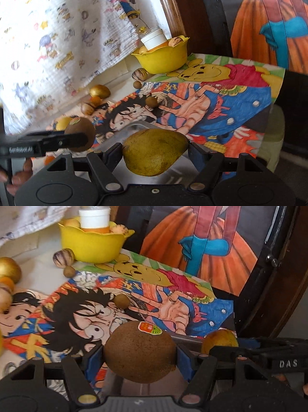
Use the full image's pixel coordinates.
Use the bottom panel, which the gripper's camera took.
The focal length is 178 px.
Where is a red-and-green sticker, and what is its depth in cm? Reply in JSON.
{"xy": [149, 328], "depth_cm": 13.2}
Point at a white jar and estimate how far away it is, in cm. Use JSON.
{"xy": [94, 216], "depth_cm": 40.0}
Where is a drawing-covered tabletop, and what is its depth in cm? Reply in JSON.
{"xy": [35, 323], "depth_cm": 22.8}
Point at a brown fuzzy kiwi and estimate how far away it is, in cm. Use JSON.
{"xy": [139, 351], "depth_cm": 12.1}
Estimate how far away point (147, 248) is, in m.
0.821
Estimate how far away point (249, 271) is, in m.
0.815
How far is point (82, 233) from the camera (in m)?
0.380
